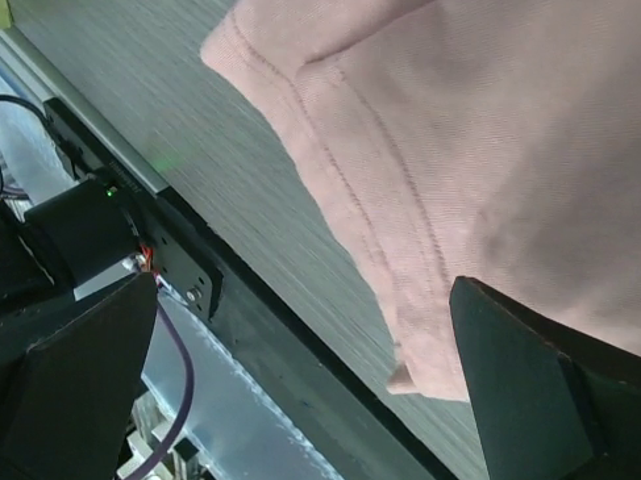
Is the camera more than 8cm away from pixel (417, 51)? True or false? true
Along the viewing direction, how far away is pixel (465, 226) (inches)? 6.5in
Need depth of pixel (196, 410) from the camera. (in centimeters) 59.7cm
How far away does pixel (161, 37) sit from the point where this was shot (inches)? 9.2in
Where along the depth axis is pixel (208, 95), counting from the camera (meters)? 0.233m
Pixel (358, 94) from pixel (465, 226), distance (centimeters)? 5.4cm
